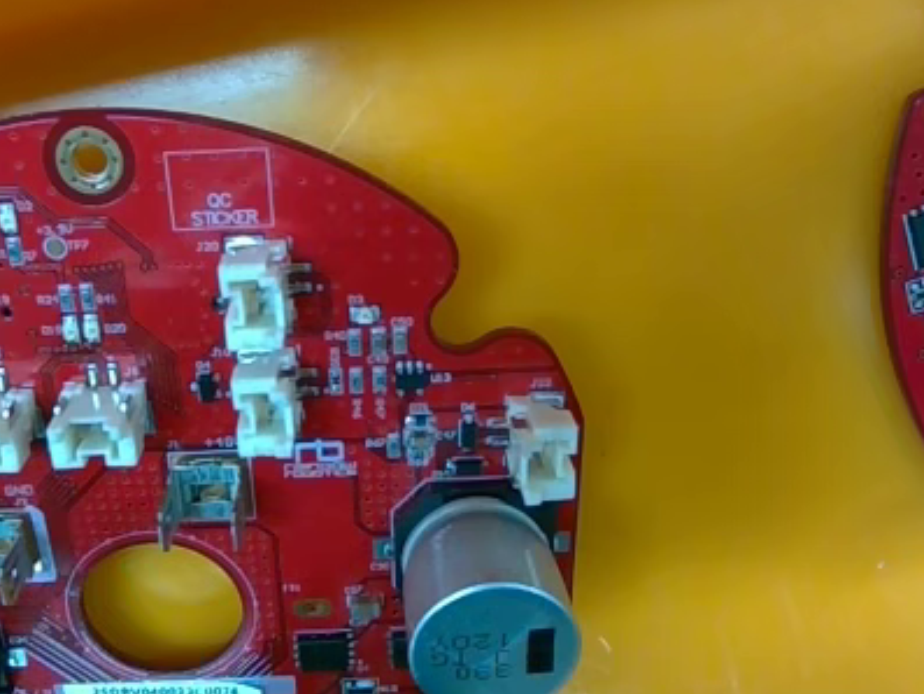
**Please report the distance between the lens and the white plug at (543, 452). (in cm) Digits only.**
9.8

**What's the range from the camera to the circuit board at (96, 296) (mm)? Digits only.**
93

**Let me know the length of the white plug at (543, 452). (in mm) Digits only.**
10

